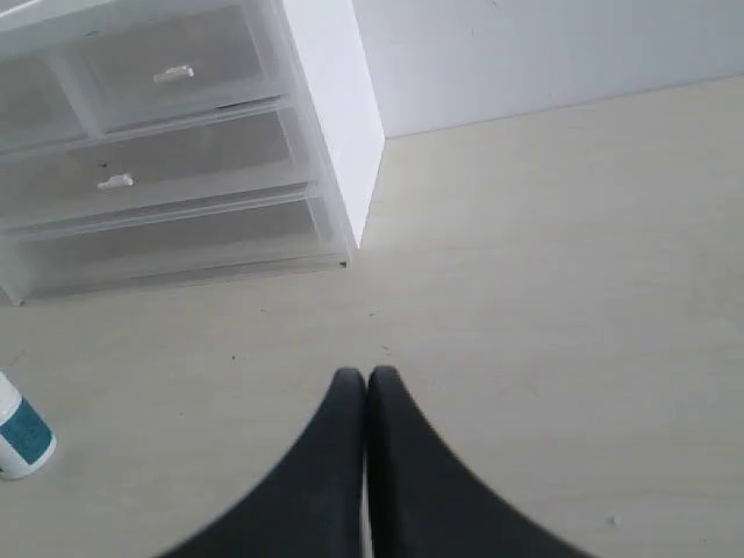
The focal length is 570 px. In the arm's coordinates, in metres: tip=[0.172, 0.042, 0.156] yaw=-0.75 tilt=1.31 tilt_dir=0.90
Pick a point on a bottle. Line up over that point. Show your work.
Bottle: pixel (21, 429)
Going straight down, the gripper lands: below the picture
Error right in the picture ≈ -0.260 m
Error up in the picture ≈ 0.151 m
Picture right, in the arm's axes = (cos(yaw), sin(yaw)) = (cos(-0.75), sin(-0.75)) = (0.732, -0.682)
Picture up, in the arm's axes = (-sin(yaw), cos(yaw)) = (0.682, 0.732)
Move = error right × picture right + error up × picture up = -0.260 × (0.732, -0.682) + 0.151 × (0.682, 0.732) = (-0.087, 0.288) m
Goal = tip + move = (0.172, 0.042) + (-0.087, 0.288) = (0.085, 0.330) m
Distance to move = √((-0.087)² + 0.288²) = 0.301 m
Lined up before the move (within 0.02 m)? 0.301 ≥ 0.02, so no
